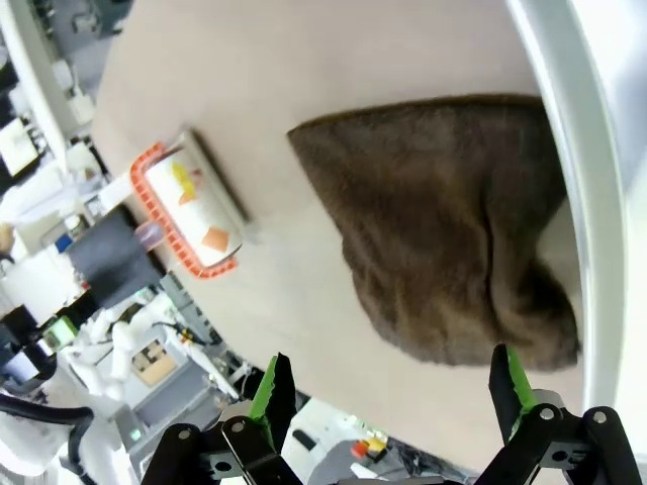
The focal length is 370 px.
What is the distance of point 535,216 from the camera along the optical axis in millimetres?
132

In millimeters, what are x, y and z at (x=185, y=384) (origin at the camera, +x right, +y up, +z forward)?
(-1914, -1889, 4878)

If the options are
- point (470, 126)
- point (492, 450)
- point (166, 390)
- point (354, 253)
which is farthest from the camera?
point (166, 390)

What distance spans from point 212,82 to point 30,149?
4705 millimetres

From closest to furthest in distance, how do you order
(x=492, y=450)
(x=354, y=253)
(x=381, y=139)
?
(x=381, y=139) < (x=354, y=253) < (x=492, y=450)

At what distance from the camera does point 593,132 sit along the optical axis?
0.095 metres

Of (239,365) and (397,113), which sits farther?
(239,365)

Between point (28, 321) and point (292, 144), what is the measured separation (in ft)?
1.101

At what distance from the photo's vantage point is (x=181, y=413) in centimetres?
459.4

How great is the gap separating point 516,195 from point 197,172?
25.3 centimetres

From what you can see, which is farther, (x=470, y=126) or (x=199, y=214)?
(x=199, y=214)

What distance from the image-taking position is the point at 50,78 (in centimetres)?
105.7

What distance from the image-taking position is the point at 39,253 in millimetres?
4298

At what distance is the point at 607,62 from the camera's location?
83mm

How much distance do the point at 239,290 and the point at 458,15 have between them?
1.420 ft

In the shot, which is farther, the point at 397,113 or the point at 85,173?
the point at 85,173

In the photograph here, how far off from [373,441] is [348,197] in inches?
31.98

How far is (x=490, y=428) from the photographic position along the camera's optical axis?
270 mm

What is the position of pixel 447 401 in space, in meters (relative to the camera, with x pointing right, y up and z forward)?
(0.114, -0.130, 0.293)

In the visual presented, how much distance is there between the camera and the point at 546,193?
0.123 metres

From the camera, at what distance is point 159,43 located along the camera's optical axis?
0.259 meters

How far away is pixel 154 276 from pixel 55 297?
5462 millimetres

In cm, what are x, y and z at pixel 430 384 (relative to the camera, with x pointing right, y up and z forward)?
(9.6, -11.2, 29.4)
